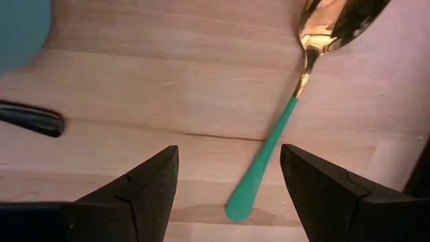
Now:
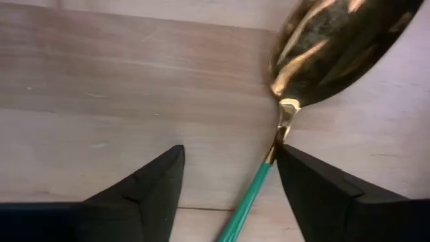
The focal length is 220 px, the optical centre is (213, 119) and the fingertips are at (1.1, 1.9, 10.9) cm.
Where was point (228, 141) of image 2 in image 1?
[264, 82]
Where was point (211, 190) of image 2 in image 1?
[248, 123]
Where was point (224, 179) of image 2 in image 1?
[258, 114]
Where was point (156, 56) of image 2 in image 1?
[217, 14]
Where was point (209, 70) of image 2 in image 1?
[255, 25]
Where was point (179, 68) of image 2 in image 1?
[233, 23]
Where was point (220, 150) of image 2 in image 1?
[258, 89]
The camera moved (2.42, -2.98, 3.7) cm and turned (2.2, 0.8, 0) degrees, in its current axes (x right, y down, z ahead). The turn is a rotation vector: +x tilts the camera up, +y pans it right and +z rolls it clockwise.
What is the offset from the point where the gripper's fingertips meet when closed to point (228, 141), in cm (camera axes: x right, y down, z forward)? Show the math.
Same point in image 1: (264, 82)
Lens distortion: small
With the camera's turn undone = (264, 82) rotated by (-2.2, -0.8, 0) degrees = (260, 91)
Shift in y = 91 − 141 = -50 px
Pixels from centre = 91 − 119 = -28 px
Depth = (focal length × move down − pixels from centre × move ahead) / shift = (220 × (-2.98) − (-28) × 3.7) / (-50) = (-655.6 − (-103.6)) / (-50) = -552 / (-50) = 11.0 cm
Right of the camera = (x − centre x) × depth / focal length = (228 − 213) × 11.0 / 220 = 0.8 cm
Down from the camera = (y − centre y) × depth / focal length = (141 − 119) × 11.0 / 220 = 1.1 cm
From the fingertips = (right, down, depth) − fingertips = (0.8, 1.1, 11.0) − (1.1, 1.9, 10.9) = (-0.3, -0.8, 0.1) cm
If I closed now, would that point be between the fingertips? yes
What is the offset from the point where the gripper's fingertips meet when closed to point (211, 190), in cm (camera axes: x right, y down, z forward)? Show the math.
Same point in image 1: (248, 123)
Lens distortion: small
With the camera's turn undone = (248, 123) rotated by (-2.2, -0.8, 0) degrees = (245, 131)
Shift in y = 131 − 190 = -59 px
Pixels from centre = 131 − 119 = 12 px
Depth = (focal length × move down − pixels from centre × move ahead) / shift = (220 × (-2.98) − 12 × 3.7) / (-59) = (-655.6 − 44.4) / (-59) = -700 / (-59) = 11.9 cm
Right of the camera = (x − centre x) × depth / focal length = (211 − 213) × 11.9 / 220 = -0.1 cm
Down from the camera = (y − centre y) × depth / focal length = (190 − 119) × 11.9 / 220 = 3.8 cm
From the fingertips = (right, down, depth) − fingertips = (-0.1, 3.8, 11.9) − (1.1, 1.9, 10.9) = (-1.2, 1.9, 1.0) cm
If I closed now, would that point be between the fingertips? no
